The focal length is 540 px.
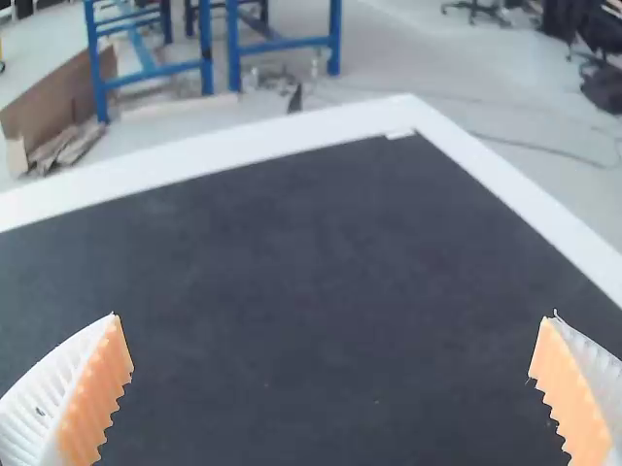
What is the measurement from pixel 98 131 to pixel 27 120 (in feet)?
1.54

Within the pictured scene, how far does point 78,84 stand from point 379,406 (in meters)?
3.03

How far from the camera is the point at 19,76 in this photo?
378.6 cm

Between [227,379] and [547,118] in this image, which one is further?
[547,118]

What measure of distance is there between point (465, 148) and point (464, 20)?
4774mm

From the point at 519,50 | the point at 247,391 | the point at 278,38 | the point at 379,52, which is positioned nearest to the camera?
the point at 247,391

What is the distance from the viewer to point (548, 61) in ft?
14.14

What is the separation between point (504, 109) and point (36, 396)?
3.55m

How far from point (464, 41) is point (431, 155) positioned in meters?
4.01

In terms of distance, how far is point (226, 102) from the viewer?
10.008 feet

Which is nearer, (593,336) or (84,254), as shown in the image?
(593,336)

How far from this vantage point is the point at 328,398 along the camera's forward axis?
0.56 meters

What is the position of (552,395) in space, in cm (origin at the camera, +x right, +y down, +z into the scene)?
(5.2, 3.7, 11.4)

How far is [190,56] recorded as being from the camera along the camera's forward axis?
3.85m

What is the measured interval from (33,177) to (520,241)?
2631 millimetres

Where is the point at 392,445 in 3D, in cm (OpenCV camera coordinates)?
(5.8, 20.6, 50.9)

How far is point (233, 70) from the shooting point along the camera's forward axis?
3.08m

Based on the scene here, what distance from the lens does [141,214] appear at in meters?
0.80

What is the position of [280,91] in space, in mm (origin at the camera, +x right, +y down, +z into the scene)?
(-341, -939, 3213)

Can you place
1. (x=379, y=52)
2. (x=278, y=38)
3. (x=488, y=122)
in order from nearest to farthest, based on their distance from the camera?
(x=488, y=122) < (x=278, y=38) < (x=379, y=52)

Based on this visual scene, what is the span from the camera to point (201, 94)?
3.12 metres

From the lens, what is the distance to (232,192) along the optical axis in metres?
0.85

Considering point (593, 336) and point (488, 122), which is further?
point (488, 122)
